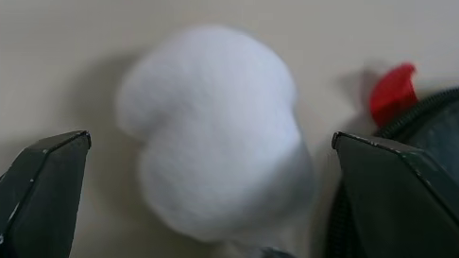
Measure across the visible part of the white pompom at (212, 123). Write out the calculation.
Actual size ≈ 6.2 cm
Edges: (180, 31), (254, 243)
Apparent size = √((254 - 180)² + (243 - 31)²) = 225 px
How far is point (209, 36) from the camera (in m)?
0.10
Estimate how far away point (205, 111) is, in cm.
9.1
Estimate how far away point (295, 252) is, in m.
0.12
